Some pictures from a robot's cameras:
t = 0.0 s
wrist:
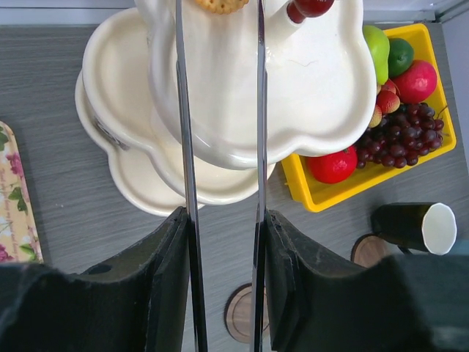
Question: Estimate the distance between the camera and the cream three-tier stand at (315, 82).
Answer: 21.6 cm

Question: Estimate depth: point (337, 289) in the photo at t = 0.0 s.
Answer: 4.6 cm

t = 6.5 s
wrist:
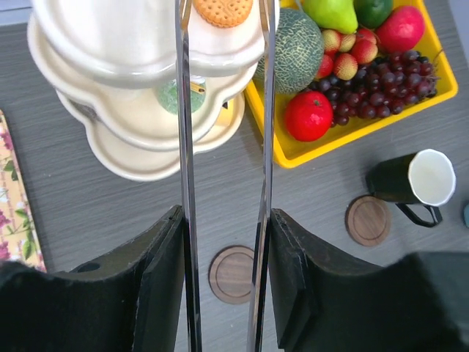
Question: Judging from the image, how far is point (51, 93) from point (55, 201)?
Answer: 16.0 cm

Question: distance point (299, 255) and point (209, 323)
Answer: 41.4 cm

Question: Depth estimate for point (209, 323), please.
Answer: 44.0 cm

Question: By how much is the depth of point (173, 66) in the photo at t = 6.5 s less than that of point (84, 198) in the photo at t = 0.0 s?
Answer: 16.6 cm

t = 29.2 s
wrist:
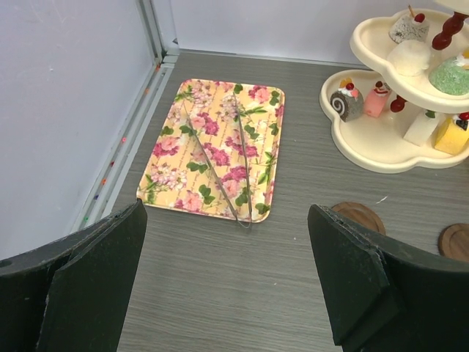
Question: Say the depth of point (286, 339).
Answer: 35.6 cm

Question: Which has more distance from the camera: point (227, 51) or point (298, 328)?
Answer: point (227, 51)

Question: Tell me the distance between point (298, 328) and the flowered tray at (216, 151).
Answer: 30.1 cm

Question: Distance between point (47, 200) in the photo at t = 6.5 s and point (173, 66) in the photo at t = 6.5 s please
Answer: 32.0 cm

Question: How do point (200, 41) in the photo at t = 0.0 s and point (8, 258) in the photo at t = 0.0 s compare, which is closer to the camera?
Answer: point (200, 41) in the photo at t = 0.0 s

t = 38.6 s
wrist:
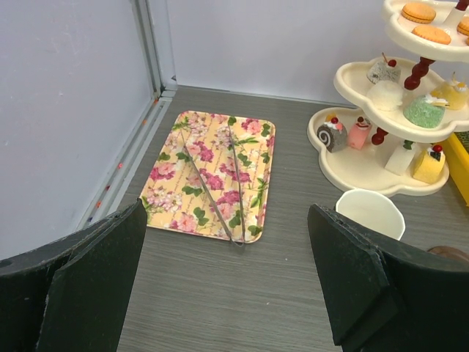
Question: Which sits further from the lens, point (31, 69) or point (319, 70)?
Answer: point (319, 70)

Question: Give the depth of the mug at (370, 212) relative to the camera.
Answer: 38.3 cm

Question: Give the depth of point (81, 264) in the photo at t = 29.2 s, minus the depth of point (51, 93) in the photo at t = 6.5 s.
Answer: -33.5 cm

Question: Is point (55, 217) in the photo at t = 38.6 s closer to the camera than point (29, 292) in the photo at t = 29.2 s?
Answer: no

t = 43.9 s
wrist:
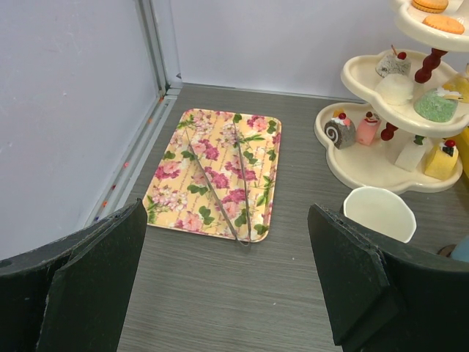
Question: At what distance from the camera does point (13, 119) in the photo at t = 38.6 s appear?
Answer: 36.0 cm

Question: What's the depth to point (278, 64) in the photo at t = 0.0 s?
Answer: 20.4 cm

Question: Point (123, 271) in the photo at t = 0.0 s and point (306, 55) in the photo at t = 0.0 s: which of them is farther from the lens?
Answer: point (306, 55) in the photo at t = 0.0 s

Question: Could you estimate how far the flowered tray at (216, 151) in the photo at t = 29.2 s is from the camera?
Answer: 50.7 cm

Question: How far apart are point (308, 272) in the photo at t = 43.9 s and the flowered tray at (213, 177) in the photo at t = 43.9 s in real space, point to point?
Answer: 22.7 cm

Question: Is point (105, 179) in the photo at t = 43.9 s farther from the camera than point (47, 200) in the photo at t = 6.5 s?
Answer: yes

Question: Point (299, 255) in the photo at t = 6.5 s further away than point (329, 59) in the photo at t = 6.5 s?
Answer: no

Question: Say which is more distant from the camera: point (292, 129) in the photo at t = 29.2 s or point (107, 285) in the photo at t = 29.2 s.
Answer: point (292, 129) in the photo at t = 29.2 s

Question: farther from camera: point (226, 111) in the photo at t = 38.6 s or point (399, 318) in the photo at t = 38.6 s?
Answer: point (226, 111) in the photo at t = 38.6 s

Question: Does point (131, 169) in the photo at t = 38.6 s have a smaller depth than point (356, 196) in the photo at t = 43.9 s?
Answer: no

